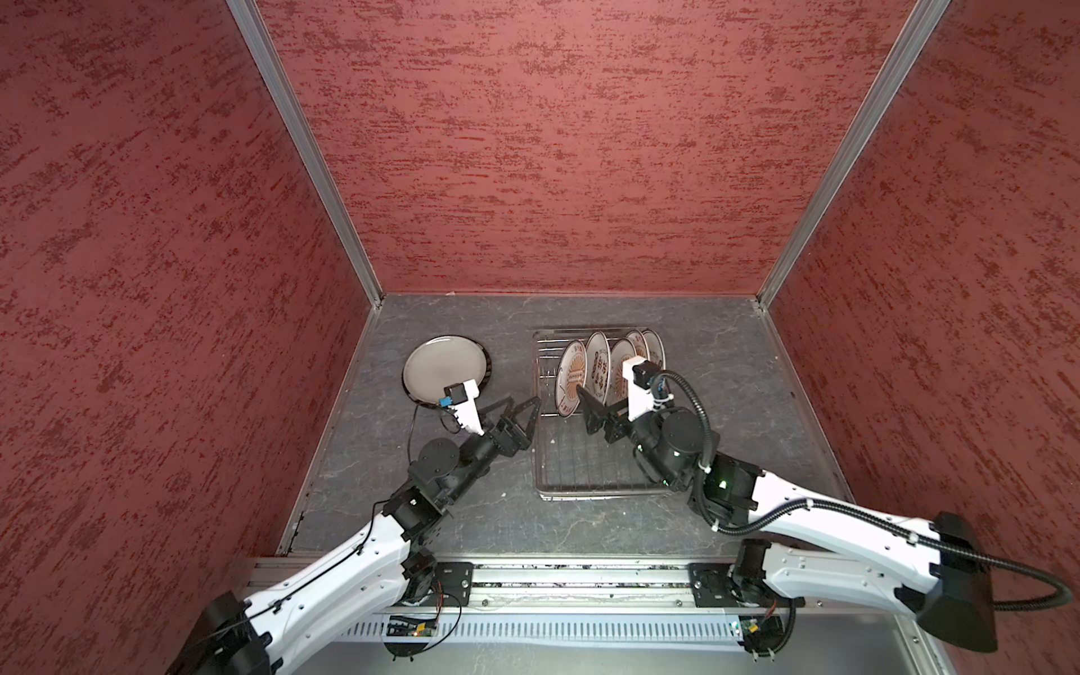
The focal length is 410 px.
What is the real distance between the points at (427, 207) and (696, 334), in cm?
81.0
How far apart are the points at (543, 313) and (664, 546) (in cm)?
67.8
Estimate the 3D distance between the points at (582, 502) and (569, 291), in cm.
65.5
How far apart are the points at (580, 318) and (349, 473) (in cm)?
71.1
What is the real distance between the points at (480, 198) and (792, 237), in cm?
84.0
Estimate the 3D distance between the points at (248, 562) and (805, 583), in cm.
94.2
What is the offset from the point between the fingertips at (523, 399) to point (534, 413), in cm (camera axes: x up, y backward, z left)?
-1.4, 5.3, -2.2
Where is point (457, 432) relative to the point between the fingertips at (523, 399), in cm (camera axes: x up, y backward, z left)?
-4.2, 7.3, 10.4
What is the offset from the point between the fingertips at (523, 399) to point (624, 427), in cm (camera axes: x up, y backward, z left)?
-2.5, 11.5, -16.2
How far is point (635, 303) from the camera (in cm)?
124.2
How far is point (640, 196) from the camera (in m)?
1.024
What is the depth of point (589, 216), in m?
1.063
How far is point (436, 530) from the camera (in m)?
0.603
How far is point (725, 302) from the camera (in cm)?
124.8
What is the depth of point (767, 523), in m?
0.494
